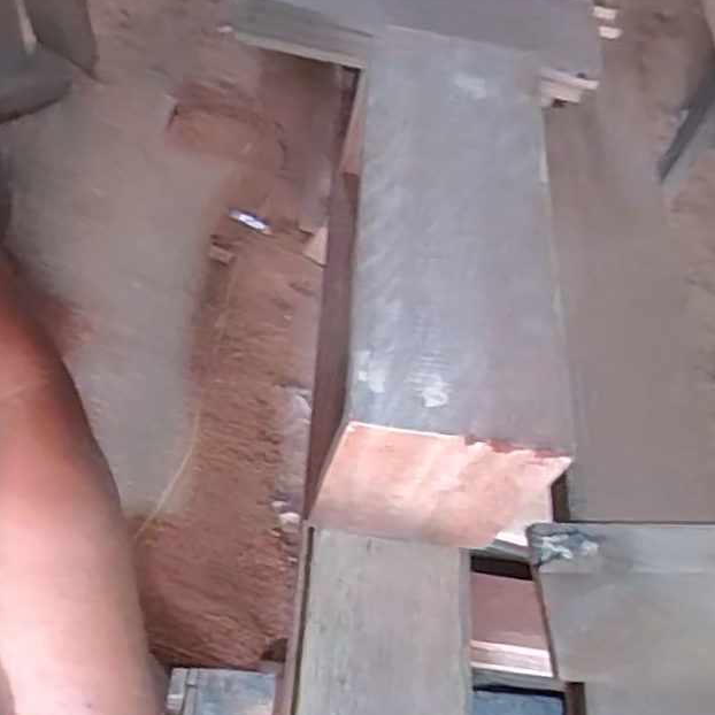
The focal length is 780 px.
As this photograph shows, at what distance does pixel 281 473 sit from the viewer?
4.653 feet

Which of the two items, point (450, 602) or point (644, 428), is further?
point (644, 428)

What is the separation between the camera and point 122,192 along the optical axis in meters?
1.738

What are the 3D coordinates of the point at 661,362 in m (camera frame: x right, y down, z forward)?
(0.269, 0.007, 0.710)

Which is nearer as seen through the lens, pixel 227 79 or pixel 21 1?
pixel 21 1

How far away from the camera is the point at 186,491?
1.363 metres

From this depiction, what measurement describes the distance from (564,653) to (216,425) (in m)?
1.035

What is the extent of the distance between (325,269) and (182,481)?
1.770ft

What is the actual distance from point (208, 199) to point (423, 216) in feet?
4.288

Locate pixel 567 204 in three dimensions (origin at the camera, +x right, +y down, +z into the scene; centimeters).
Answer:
(19.7, -14.3, 77.0)

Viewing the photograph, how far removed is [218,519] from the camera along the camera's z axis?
4.382 ft

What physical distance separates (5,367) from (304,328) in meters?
1.284

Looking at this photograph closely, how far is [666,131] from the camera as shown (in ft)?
5.857

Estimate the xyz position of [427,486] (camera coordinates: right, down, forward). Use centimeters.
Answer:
(4.1, 7.8, 46.5)

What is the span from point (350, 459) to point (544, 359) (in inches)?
4.90

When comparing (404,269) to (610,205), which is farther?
(610,205)

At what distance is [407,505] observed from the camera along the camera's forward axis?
19.26 inches

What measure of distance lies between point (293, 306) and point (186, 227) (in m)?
0.317

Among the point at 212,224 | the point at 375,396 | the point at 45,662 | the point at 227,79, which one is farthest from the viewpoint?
the point at 227,79

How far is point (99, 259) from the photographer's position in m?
1.596

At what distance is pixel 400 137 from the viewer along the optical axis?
1.720ft

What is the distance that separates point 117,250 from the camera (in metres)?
1.652

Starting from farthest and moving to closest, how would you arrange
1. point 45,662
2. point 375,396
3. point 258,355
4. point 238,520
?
point 258,355 > point 238,520 > point 375,396 > point 45,662
